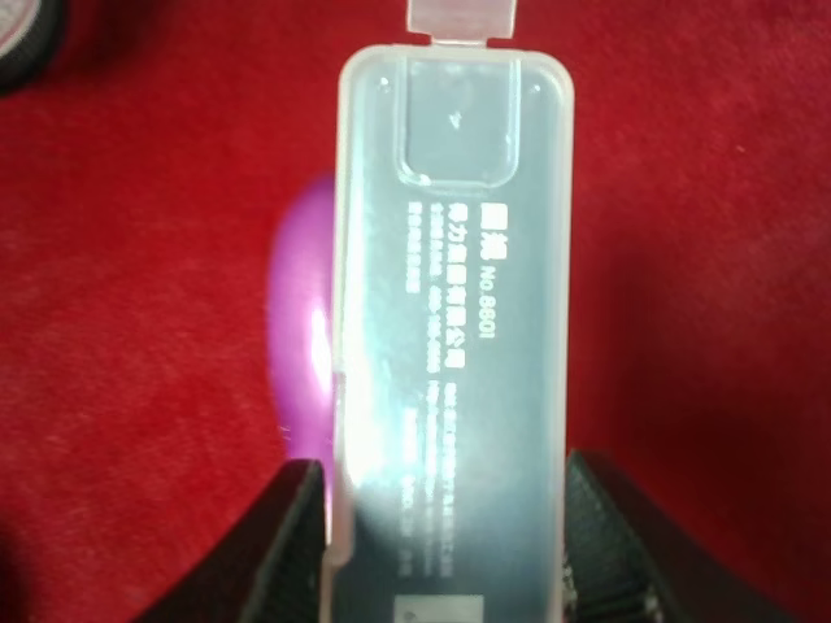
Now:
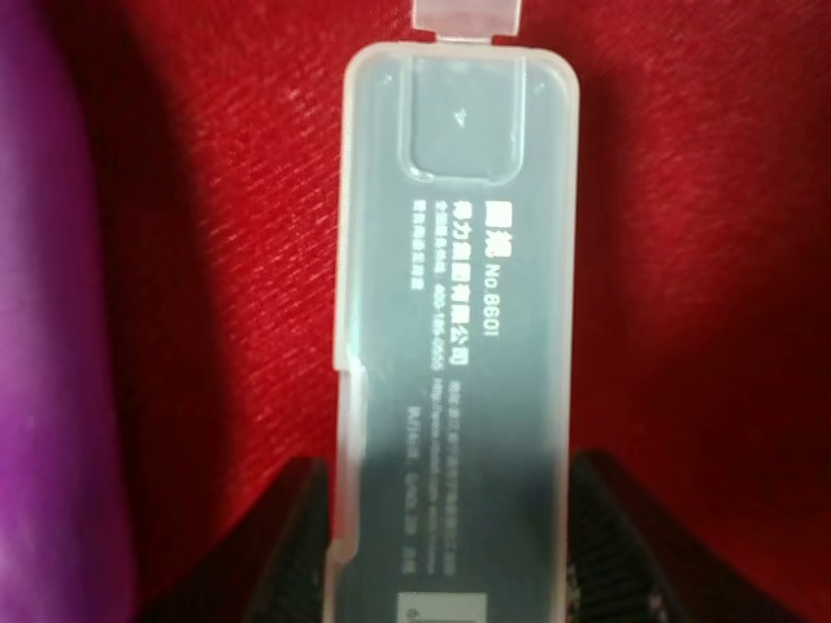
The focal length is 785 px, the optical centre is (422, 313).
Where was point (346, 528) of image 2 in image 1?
moved
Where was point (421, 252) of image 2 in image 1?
moved
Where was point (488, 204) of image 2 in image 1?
moved
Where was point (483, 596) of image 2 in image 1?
moved
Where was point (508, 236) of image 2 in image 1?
moved
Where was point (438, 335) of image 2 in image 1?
moved
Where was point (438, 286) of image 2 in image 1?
moved
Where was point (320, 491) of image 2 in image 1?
on the gripper
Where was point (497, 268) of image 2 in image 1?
moved
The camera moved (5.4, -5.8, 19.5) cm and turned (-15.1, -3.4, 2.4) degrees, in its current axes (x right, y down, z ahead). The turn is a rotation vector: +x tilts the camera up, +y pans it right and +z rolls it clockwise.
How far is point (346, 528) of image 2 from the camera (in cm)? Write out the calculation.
Match in image 1: it moved, so can't triangulate
Depth ≈ 10.9 cm
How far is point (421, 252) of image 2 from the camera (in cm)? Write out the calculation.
Match in image 1: it moved, so can't triangulate
Depth ≈ 11.0 cm
